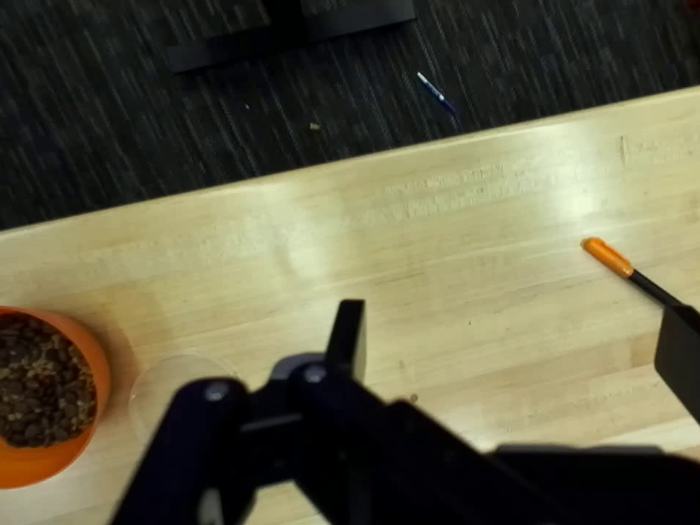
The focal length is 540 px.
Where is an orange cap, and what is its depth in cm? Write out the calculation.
Position in the image: (607, 257)
Edges: (585, 239), (632, 275)
Size in the image = √((632 - 585)² + (275 - 239)²) = 59 px
Physical size ≈ 4.5 cm
Distance = focal length · physical size / size in the image = 540 · 4.5 / 59 = 41.2 cm
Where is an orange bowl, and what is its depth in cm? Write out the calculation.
Position in the image: (14, 467)
Edges: (29, 311), (29, 485)
Size in the image = 485 - 311 = 174 px
Physical size ≈ 11.7 cm
Distance = focal length · physical size / size in the image = 540 · 11.7 / 174 = 36.3 cm
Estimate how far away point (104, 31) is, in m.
1.261
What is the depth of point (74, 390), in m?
0.377
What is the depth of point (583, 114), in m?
0.406
